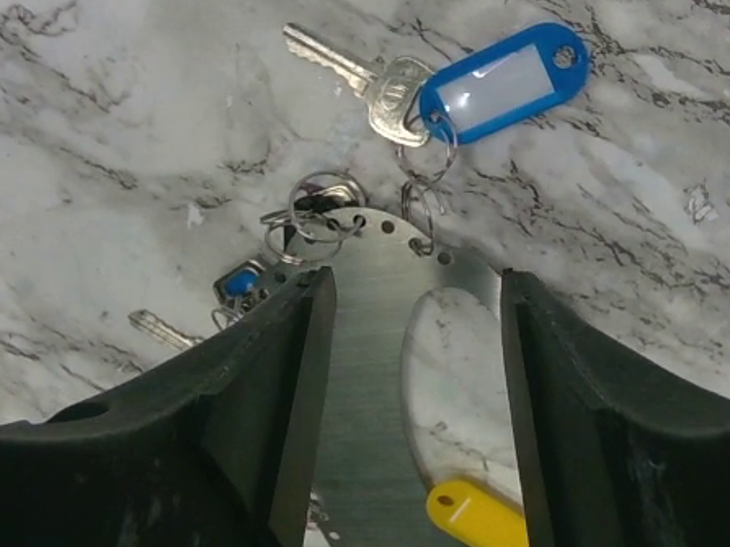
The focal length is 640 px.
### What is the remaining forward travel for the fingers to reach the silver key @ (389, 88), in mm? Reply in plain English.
The fingertips would draw level with the silver key @ (389, 88) after a forward move of 64 mm.

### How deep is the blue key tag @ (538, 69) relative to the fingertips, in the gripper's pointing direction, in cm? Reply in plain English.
Ignoring sideways offset, the blue key tag @ (538, 69) is ahead of the fingertips along the gripper's axis by 6 cm.

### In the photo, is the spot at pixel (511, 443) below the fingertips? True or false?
True.

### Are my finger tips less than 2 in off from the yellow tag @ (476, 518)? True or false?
False

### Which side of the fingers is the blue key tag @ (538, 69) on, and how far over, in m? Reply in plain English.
Measured left/right from the fingertips, the blue key tag @ (538, 69) sits 0.03 m to the right.

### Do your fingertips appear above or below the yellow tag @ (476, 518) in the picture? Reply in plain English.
In the picture, the fingertips are above the yellow tag @ (476, 518).

